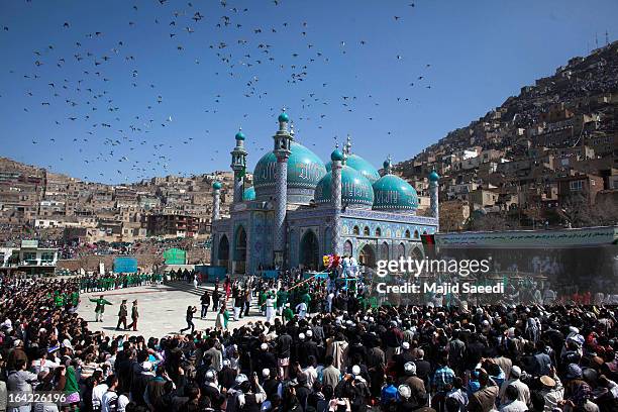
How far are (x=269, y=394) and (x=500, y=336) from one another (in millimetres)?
5027

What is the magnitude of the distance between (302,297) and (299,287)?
6.53 feet

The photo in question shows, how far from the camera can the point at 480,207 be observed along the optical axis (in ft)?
173

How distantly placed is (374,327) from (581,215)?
119 ft

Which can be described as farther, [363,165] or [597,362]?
[363,165]

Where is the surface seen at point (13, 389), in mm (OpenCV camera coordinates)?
(-4108, 2549, 6473)

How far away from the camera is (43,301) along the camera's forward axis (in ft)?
57.2

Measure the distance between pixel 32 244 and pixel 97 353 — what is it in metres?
46.7

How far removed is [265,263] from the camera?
3183cm

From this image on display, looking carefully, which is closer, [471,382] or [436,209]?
[471,382]

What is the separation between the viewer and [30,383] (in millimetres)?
6680

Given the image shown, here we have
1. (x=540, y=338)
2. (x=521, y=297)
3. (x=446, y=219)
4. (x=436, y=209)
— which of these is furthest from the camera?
(x=446, y=219)

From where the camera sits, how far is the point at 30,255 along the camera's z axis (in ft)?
156

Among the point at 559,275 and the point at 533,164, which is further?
the point at 533,164

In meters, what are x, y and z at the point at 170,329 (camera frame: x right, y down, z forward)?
(-4.55, 4.05, 15.24)

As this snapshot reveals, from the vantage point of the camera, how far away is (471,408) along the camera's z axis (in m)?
5.25

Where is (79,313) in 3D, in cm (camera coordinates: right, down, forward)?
(-960, 449, 1944)

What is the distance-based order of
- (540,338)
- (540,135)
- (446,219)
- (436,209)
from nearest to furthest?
(540,338)
(436,209)
(446,219)
(540,135)

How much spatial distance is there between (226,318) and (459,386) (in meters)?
9.33

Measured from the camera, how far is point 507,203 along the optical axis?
51.9 meters

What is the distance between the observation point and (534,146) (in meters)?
71.9

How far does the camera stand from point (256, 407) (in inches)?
220

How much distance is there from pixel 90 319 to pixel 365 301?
1045 centimetres
